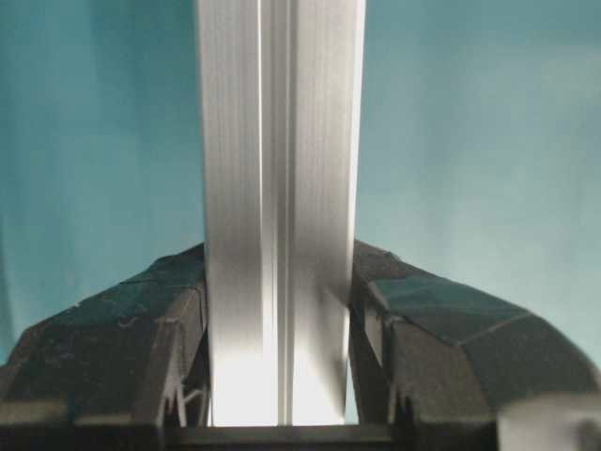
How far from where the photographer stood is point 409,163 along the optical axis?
0.339 meters

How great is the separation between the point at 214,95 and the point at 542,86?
0.267 m

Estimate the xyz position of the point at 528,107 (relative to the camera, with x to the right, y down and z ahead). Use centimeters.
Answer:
(13.1, -6.3, 32.8)

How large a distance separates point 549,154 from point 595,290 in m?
0.094

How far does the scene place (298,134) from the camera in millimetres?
113

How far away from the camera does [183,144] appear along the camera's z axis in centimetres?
33.5

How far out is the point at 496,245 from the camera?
1.164 ft

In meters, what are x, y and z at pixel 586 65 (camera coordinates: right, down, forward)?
(0.160, -0.084, 0.320)

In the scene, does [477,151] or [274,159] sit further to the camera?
[477,151]

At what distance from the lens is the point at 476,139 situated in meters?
0.334

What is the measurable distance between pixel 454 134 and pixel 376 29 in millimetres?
73

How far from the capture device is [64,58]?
32.0 cm

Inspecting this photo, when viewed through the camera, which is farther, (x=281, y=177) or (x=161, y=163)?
(x=161, y=163)

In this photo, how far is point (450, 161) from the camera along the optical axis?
0.338 metres

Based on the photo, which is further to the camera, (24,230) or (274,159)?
(24,230)

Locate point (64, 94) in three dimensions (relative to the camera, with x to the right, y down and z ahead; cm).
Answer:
(-12.3, -7.0, 32.6)

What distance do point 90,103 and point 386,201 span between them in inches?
6.88

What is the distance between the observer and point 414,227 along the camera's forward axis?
35.1 centimetres

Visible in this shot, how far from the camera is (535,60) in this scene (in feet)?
1.048

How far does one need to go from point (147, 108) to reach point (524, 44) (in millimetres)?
206

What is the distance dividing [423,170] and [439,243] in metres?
0.046
